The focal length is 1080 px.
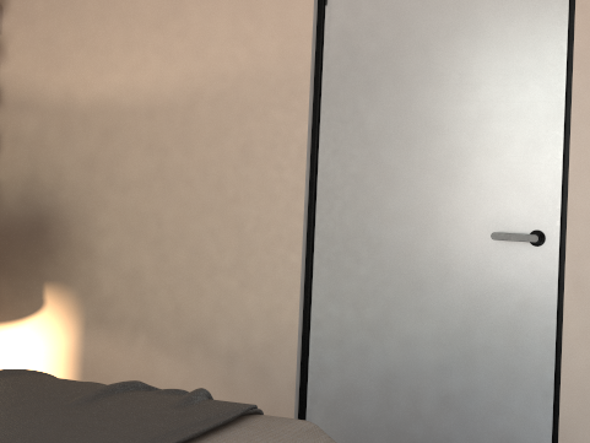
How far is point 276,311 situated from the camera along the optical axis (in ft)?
13.9

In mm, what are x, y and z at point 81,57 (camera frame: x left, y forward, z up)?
(907, 4557, 700)

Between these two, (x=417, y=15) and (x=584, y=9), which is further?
(x=417, y=15)

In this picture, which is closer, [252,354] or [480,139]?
[480,139]

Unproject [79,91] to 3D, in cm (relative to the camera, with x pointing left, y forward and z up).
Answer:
(92, 456, 55)

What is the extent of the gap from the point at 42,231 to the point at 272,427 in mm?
2492

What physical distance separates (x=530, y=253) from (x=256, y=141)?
1143mm

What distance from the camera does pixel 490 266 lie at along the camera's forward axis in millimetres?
3984

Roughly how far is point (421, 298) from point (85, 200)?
1.49 meters

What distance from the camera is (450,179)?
403cm

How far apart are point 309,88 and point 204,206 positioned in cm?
65

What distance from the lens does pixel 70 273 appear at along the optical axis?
4582 millimetres

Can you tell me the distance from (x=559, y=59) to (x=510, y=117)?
272 millimetres

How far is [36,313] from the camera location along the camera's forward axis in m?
4.65

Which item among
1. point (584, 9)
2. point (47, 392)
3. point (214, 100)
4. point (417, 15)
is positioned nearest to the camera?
point (47, 392)

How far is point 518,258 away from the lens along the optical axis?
395 centimetres

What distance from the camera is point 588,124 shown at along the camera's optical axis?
3.80 meters

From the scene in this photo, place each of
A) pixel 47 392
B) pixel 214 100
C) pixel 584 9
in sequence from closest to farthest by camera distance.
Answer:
1. pixel 47 392
2. pixel 584 9
3. pixel 214 100

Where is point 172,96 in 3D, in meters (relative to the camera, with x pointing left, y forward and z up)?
(0.50, 4.40, 0.51)

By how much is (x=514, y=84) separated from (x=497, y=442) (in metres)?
1.31

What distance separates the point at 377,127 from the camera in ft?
13.6

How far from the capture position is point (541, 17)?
3902 mm

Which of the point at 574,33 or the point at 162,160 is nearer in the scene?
the point at 574,33
